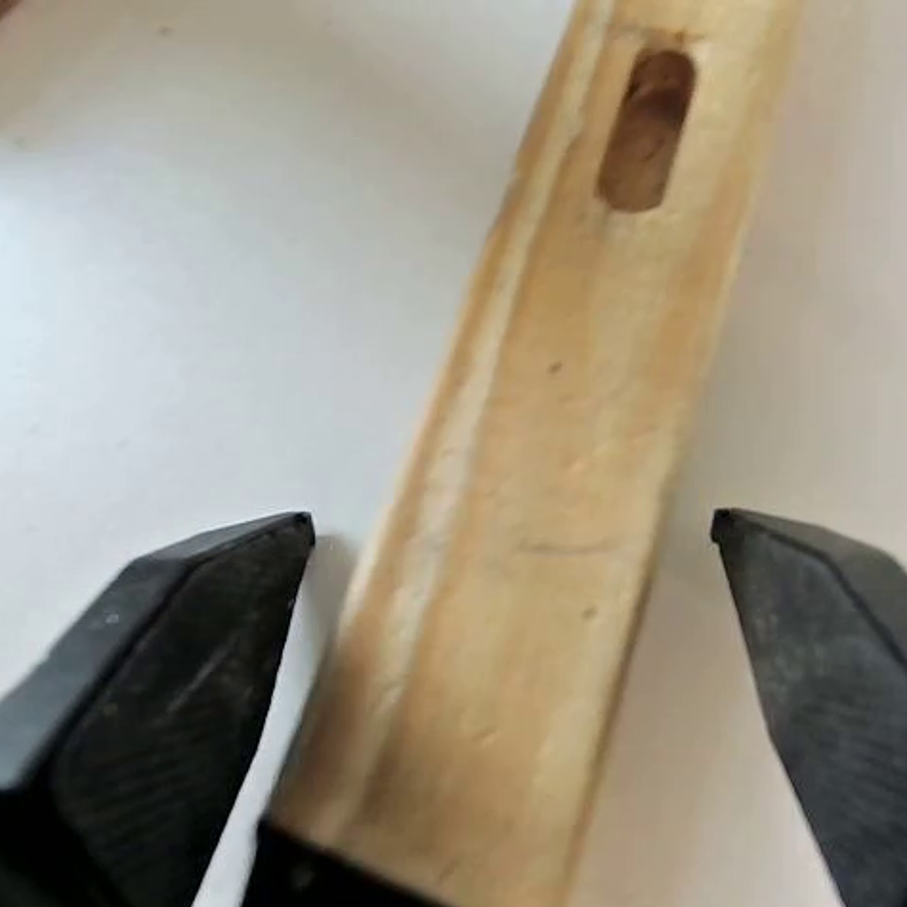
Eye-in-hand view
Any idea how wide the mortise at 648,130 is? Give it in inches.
0.4 inches
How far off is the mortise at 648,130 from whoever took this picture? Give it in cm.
9.7 centimetres
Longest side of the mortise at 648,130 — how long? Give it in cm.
2.9 centimetres
